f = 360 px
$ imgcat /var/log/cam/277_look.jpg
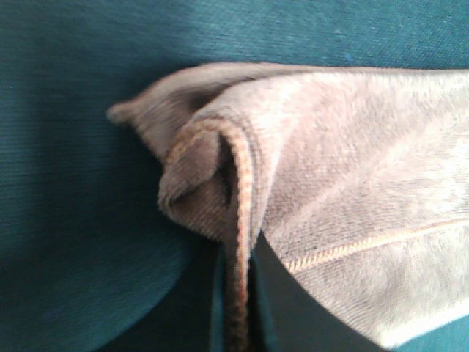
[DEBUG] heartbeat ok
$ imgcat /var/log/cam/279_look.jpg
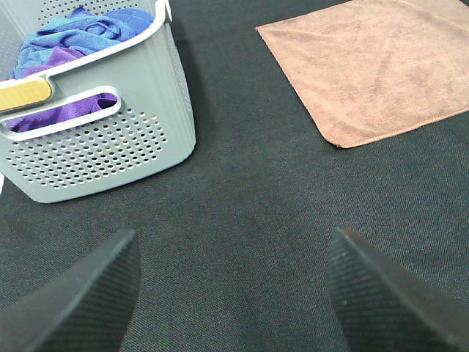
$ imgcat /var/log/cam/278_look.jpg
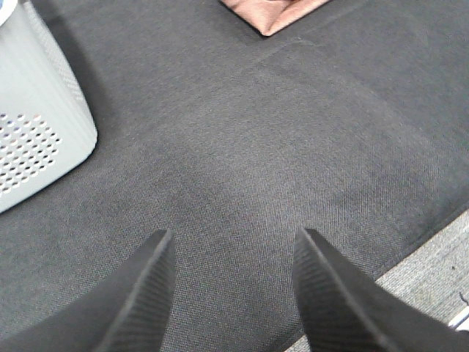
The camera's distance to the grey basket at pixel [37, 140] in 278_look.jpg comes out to 360 millimetres.
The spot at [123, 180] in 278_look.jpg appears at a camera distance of 404 millimetres.
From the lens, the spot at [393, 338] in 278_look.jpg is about 62 millimetres away.
